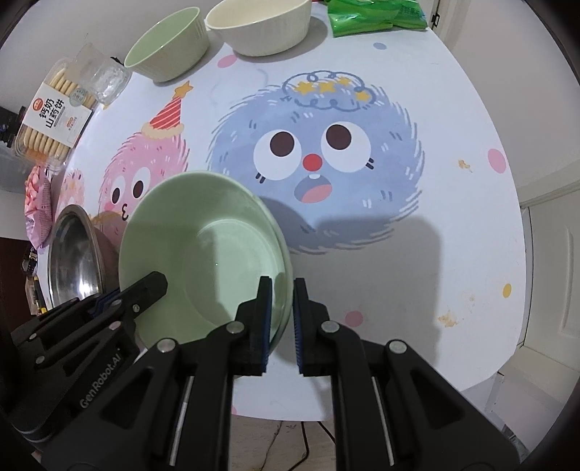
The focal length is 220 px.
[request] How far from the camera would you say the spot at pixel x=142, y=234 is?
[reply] Around 5 in.
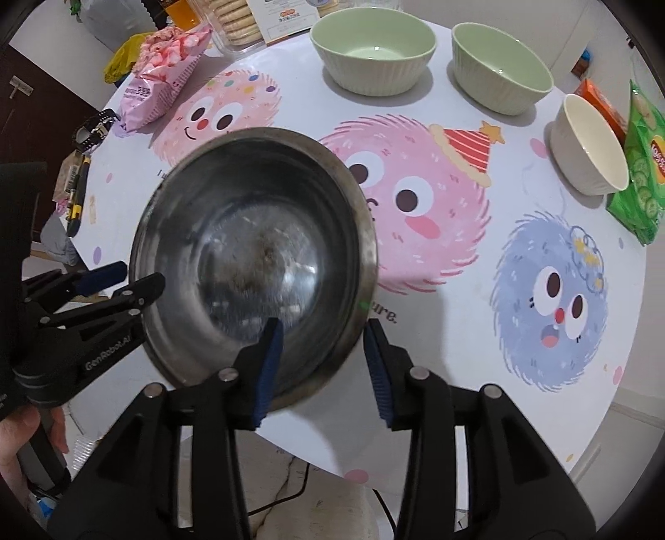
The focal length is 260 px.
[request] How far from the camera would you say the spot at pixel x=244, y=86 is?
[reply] Around 10 in.
